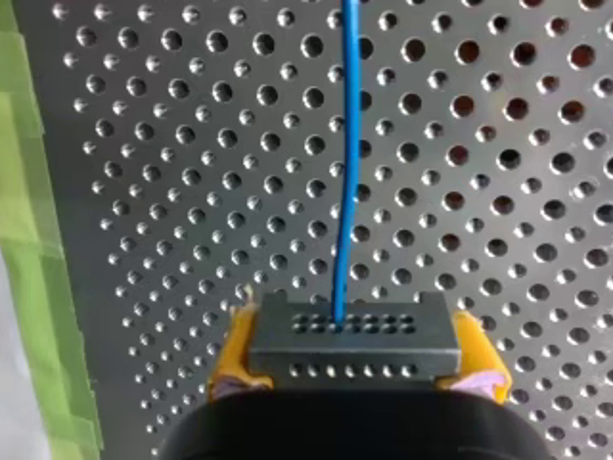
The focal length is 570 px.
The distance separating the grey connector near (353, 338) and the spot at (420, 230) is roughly 153 millimeters.
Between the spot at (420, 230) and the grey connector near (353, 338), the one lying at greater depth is the spot at (420, 230).
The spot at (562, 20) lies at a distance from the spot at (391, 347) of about 158 millimeters.
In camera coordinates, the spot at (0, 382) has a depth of 389 millimeters.
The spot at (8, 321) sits 357 millimeters from the camera.
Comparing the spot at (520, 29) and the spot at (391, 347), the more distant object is the spot at (520, 29).
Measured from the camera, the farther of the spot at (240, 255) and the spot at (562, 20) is the spot at (240, 255).
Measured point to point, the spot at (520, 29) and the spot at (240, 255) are 162 millimeters apart.
